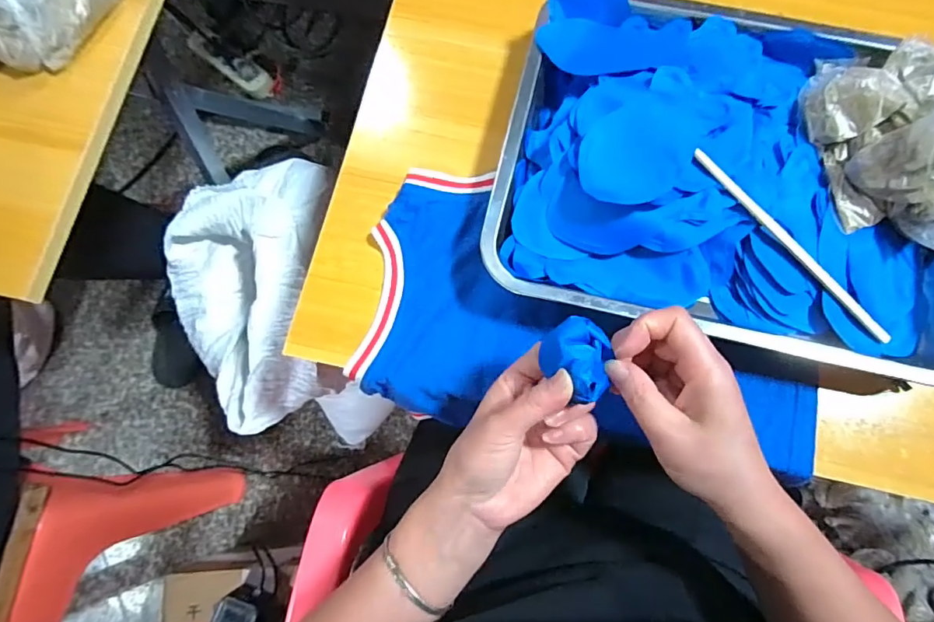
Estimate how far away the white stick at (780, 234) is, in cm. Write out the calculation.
Edge pixels: (695, 149), (887, 343)
Actual size: about 19.2 cm
Size in the image = sqrt((887 - 695)^2 + (343 - 149)^2) = 273 px
Focal length: about 490 px
Depth = focal length * actual size / size in the image = 490 * 19.2 / 273 = 34.5 cm
